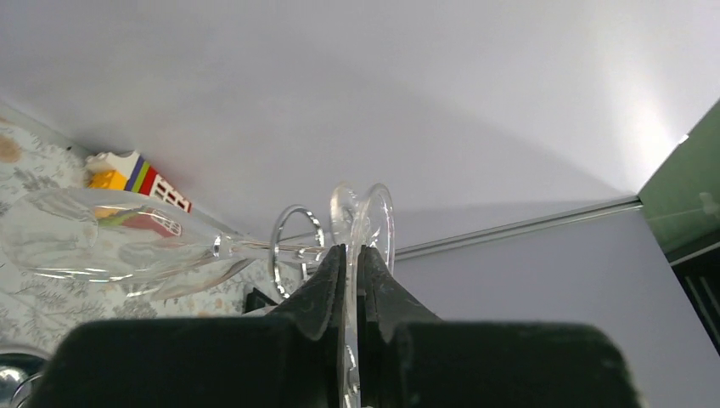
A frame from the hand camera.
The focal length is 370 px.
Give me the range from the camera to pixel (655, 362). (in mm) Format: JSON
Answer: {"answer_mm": 841}
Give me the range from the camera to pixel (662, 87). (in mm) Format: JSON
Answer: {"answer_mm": 556}
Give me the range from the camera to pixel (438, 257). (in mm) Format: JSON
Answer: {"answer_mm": 1065}
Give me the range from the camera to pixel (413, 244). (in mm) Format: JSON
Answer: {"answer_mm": 1048}
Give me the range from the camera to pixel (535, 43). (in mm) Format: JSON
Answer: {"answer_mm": 428}
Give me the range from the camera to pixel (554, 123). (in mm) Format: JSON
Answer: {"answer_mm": 598}
